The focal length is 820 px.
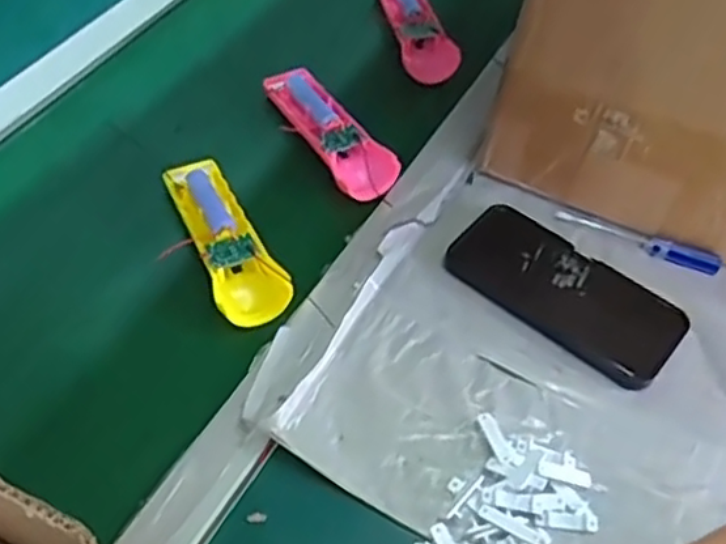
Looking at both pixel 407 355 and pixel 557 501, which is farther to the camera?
pixel 407 355

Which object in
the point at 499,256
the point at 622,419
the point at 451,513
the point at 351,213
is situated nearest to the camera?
the point at 451,513

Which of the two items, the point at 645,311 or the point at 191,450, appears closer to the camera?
the point at 191,450

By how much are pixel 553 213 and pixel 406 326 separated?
15.7 cm

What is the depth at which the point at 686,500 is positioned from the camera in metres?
0.50

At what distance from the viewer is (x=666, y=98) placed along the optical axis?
0.52m

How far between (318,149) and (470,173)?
4.75 inches

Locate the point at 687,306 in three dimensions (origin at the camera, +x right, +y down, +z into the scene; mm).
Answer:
(228, 24, 584)

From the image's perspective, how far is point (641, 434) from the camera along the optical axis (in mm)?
524

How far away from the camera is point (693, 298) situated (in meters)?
0.59

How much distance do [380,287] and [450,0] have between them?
0.63 metres

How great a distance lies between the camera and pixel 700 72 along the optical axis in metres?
0.48

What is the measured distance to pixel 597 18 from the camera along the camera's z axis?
0.50 m

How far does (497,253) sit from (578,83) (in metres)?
0.13

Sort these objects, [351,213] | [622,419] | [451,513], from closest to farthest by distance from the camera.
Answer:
[451,513]
[622,419]
[351,213]

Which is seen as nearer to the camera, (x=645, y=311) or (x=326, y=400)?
(x=326, y=400)

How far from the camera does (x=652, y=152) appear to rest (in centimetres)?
56.3

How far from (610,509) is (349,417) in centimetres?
16.5

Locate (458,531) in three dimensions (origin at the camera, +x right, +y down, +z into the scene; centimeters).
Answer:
(5.5, 15.0, 47.4)

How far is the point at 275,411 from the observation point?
1.674 feet

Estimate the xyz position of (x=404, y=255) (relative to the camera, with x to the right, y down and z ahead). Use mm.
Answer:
(30, -12, 588)

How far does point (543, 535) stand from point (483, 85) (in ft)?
1.05

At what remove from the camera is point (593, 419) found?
0.53 metres
